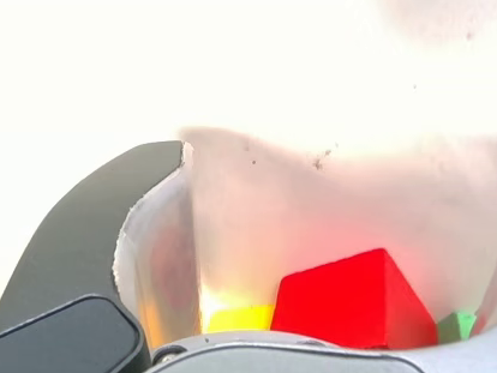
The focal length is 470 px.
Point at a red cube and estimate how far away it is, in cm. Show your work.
Location: (352, 302)
Opposite edges: (277, 298), (418, 298)
Size in the image = 418 - 277 = 141 px
Actual size ≈ 4.7 cm
Depth = focal length · actual size / size in the image = 470 · 4.7 / 141 = 15.7 cm
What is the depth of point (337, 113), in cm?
13.3
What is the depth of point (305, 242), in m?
0.164
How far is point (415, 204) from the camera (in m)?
0.142
